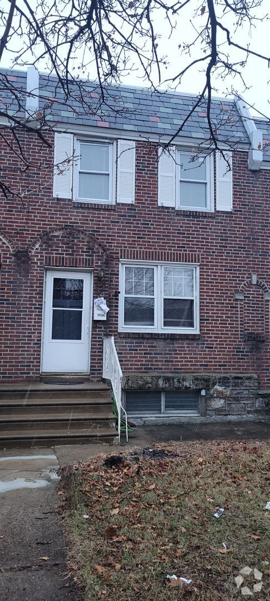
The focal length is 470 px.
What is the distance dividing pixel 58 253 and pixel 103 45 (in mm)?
4782

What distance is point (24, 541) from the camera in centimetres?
367

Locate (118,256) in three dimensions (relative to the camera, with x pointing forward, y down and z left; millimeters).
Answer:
(9172, -868, 322)

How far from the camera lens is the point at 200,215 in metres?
9.66

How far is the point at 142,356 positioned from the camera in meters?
9.03

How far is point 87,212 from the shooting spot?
29.9ft

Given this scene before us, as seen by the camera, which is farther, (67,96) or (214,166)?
(214,166)

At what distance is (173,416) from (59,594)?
20.5 feet

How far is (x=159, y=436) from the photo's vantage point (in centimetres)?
763

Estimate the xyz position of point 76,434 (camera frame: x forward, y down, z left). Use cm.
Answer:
(688, 198, 86)

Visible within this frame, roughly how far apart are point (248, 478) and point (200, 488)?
67 centimetres

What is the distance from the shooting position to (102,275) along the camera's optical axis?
29.2 feet

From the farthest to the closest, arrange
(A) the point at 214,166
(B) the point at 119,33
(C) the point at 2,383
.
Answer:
(A) the point at 214,166, (C) the point at 2,383, (B) the point at 119,33

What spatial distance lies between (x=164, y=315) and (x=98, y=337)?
4.81 feet

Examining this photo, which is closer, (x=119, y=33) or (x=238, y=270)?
(x=119, y=33)

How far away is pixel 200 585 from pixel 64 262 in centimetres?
661

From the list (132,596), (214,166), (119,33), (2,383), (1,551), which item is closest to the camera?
(132,596)

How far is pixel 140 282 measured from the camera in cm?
937

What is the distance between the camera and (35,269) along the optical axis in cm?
872

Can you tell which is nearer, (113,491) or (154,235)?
(113,491)

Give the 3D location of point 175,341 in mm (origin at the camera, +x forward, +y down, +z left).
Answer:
(9234, 808, -797)

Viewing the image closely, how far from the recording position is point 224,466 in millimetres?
5430

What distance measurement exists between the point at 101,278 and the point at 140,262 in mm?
924
